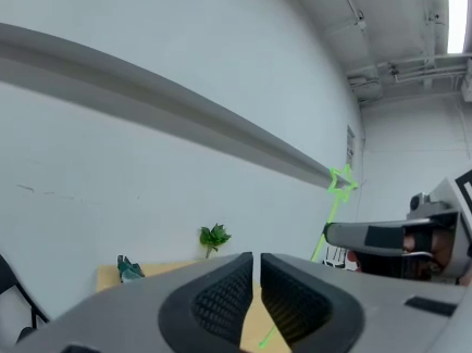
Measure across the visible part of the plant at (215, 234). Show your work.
Actual span: about 14.9 cm
Opposite edges: (201, 244), (224, 229)
Apparent span = sqrt((224 - 201)^2 + (244 - 229)^2) = 27 px
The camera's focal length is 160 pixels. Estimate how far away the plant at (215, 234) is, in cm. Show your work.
Depth = focal length * actual span / apparent span = 160 * 14.9 / 27 = 88.3 cm
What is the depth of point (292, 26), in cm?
116.9
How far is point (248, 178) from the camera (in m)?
1.05
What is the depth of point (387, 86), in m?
2.30
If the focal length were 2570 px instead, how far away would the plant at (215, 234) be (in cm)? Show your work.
Depth = focal length * actual span / apparent span = 2570 * 14.9 / 27 = 1418.3 cm
